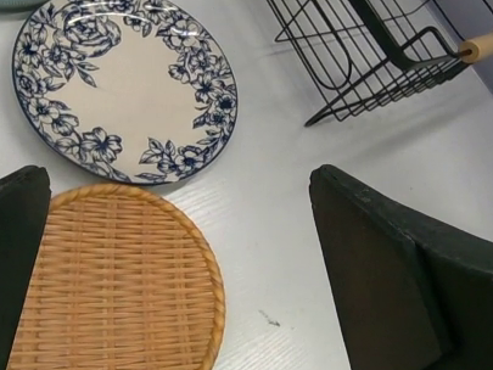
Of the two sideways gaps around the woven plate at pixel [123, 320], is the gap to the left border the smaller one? yes
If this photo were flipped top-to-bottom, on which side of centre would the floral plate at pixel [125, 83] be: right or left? left
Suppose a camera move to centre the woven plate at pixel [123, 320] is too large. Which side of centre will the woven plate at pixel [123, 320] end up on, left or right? right
